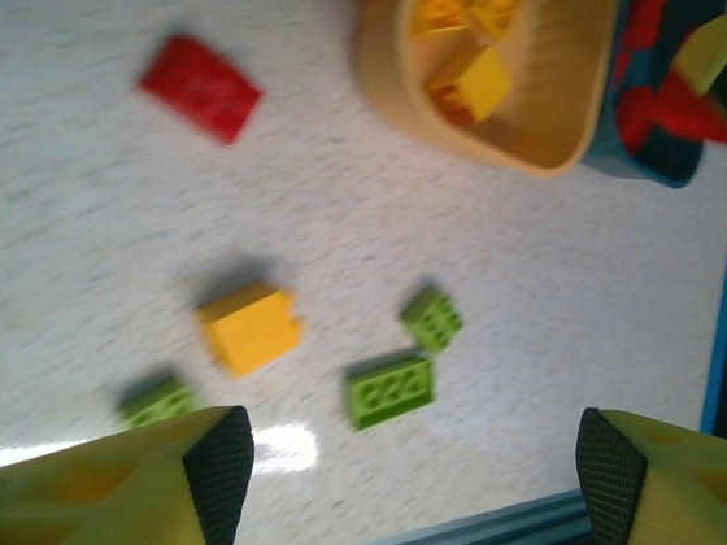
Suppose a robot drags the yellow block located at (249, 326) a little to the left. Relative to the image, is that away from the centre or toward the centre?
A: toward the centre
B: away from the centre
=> B
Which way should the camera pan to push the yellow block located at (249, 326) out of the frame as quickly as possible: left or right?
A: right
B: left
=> A
